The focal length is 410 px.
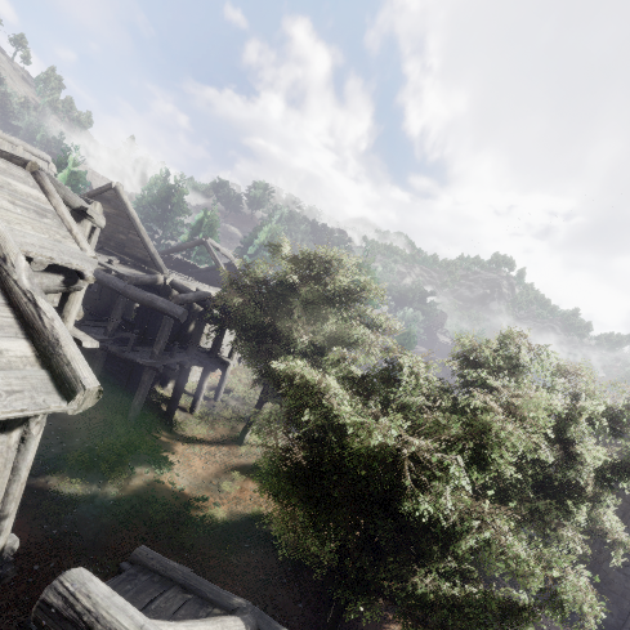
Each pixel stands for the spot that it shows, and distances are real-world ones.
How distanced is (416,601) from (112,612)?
256 inches

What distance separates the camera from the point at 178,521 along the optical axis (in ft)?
40.6

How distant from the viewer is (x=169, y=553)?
11086 millimetres

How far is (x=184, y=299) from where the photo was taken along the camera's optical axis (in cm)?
1643

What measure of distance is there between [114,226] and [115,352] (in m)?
7.13

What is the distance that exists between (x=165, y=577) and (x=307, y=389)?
443 centimetres

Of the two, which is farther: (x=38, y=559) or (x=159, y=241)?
(x=159, y=241)

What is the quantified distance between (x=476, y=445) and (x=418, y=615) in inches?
125

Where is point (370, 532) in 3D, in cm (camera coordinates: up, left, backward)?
(-457, -113, -834)

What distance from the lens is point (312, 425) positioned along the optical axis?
26.6ft

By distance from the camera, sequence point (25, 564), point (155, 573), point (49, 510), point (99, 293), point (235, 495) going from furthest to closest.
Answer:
1. point (99, 293)
2. point (235, 495)
3. point (49, 510)
4. point (25, 564)
5. point (155, 573)

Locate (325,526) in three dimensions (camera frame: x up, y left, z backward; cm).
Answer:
(-440, -20, -820)

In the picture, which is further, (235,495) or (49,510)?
(235,495)

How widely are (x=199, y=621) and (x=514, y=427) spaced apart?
19.3 feet

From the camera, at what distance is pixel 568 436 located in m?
9.95

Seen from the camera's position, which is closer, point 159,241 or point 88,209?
point 88,209

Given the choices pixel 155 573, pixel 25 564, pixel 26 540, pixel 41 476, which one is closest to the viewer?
pixel 155 573

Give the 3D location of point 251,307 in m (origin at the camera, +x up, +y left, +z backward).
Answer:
(0.22, 2.35, -14.93)

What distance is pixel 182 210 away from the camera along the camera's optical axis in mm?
46315

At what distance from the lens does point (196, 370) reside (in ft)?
77.3

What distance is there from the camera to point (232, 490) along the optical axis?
1486 centimetres

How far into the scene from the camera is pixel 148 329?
716 inches

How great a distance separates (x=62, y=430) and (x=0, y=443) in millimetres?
10142
